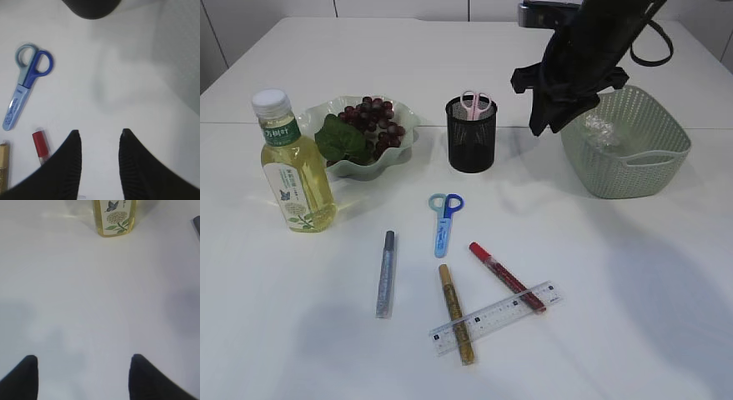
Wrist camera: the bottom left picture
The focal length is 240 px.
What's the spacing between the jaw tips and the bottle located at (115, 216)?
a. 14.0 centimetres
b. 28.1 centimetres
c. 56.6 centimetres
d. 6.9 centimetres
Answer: b. 28.1 centimetres
